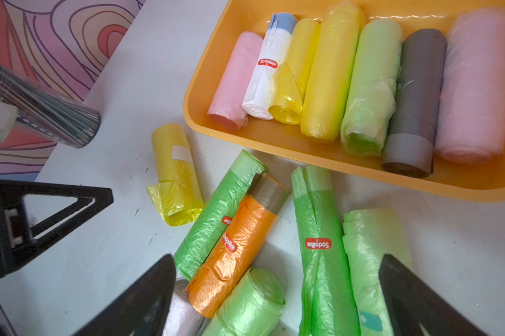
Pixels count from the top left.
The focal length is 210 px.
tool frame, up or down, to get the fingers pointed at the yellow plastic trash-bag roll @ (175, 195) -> Down
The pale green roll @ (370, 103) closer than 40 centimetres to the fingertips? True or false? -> True
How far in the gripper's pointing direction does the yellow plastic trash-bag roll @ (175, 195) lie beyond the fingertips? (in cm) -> 15.2 centimetres
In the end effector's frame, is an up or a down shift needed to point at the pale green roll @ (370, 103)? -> Up
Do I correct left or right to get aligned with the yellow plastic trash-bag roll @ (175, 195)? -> Left
